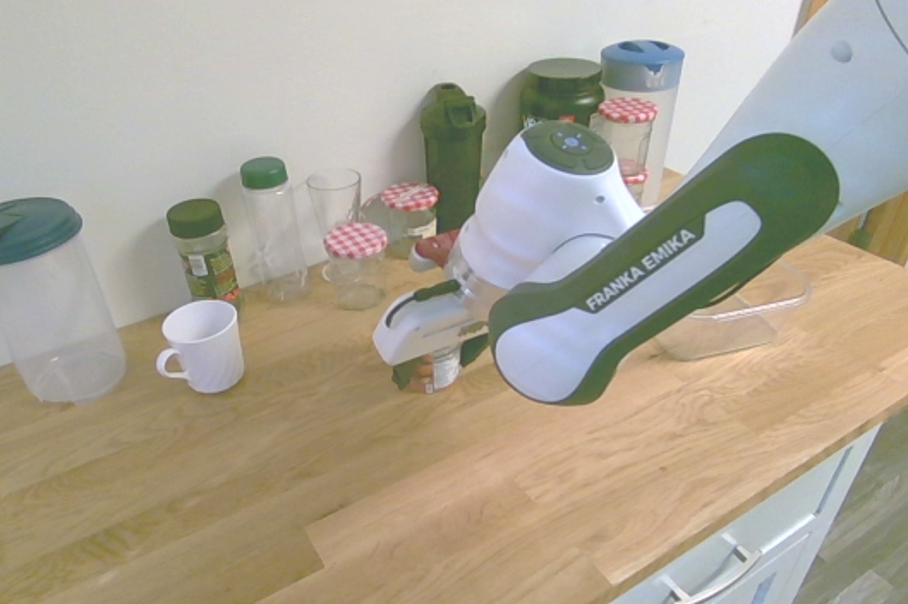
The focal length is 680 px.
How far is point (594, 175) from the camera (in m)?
0.484
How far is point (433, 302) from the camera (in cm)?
60.8
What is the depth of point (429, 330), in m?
0.627
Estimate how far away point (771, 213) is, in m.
0.341
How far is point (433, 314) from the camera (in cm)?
60.3
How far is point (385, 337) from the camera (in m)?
0.628
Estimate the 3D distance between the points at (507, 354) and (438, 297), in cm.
14.2
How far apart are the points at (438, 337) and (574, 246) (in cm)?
18.0
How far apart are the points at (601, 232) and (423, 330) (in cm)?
18.3
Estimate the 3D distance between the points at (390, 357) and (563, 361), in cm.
21.8
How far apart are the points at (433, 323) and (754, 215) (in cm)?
31.0
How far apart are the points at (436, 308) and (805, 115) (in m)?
0.336
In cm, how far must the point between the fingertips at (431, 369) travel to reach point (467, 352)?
4.6
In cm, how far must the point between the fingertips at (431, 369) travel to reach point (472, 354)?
5.0
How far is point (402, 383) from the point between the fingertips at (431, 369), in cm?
5.1
